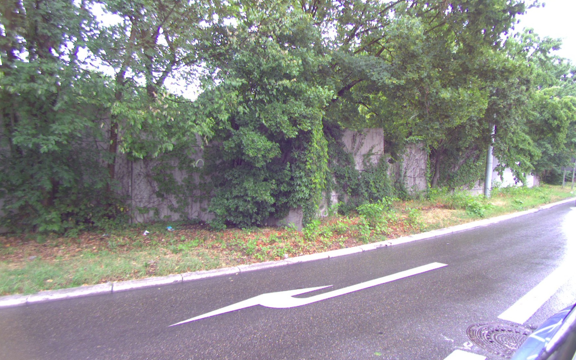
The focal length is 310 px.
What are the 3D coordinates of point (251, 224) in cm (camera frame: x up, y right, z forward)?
(-118, -102, 867)

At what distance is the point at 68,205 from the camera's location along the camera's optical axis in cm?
756

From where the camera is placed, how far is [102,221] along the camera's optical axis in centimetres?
769

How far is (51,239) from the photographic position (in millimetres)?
6647

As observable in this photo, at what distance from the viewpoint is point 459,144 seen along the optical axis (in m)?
16.4

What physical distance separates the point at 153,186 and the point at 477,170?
60.3 feet

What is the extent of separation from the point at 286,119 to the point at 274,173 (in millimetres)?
1704

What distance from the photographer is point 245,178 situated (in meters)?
7.77

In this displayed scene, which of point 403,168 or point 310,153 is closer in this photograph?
point 310,153

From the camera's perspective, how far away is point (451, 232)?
30.9 feet

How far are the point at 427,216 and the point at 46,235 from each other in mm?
10632

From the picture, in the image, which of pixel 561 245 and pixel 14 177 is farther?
pixel 561 245

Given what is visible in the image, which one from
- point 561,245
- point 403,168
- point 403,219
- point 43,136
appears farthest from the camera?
point 403,168

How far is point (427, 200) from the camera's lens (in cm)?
1444

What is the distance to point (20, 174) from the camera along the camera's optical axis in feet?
21.7

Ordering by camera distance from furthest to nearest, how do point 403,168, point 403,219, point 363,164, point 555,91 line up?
point 555,91 → point 403,168 → point 363,164 → point 403,219

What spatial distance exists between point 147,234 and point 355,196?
746 cm

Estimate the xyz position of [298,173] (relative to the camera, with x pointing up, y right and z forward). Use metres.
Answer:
(0.15, 0.28, 8.01)

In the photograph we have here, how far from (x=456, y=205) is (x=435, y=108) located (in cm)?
531

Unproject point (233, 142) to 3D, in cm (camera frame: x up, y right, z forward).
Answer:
(82, -121, 700)

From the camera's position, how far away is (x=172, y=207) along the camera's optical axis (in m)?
9.41

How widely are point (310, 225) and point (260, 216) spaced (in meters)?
1.39

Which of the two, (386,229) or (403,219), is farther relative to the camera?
(403,219)
